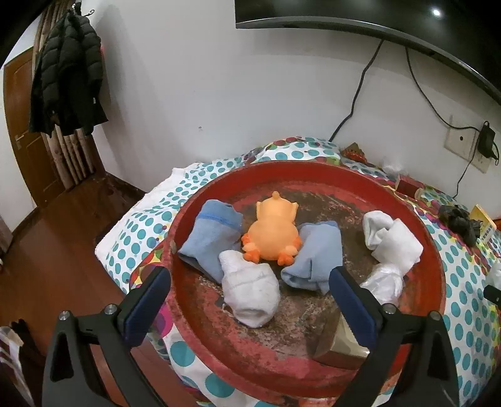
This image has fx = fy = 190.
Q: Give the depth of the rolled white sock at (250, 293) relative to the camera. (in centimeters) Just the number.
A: 14.2
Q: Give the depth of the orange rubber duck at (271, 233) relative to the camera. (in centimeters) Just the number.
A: 17.9
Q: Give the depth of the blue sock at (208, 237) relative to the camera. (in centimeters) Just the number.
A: 17.7
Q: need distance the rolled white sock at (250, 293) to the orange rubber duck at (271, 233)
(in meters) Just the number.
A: 0.061
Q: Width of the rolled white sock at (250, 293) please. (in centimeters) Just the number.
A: 4.7
